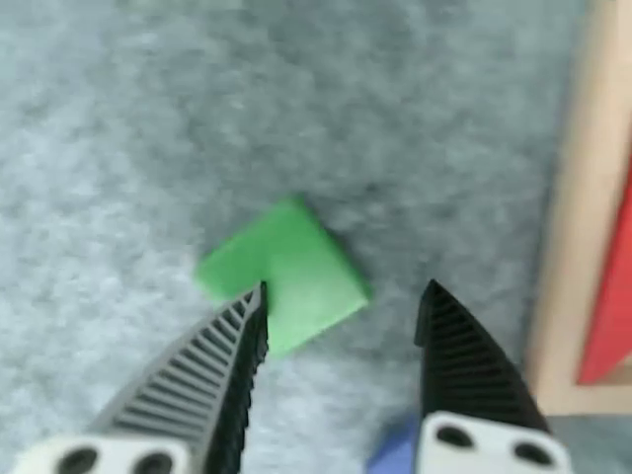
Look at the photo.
What depth does the camera see point x=457, y=52 at? Answer in centimeters.

approximately 11cm

I'd like the distance from the camera to point x=125, y=147. Answer in centimeters.

approximately 13cm

What's the camera depth reading for point x=65, y=365? Answer in centimeters.

approximately 15cm

Distance of point x=317, y=39 from the lens? Answer in centimeters.

approximately 11cm

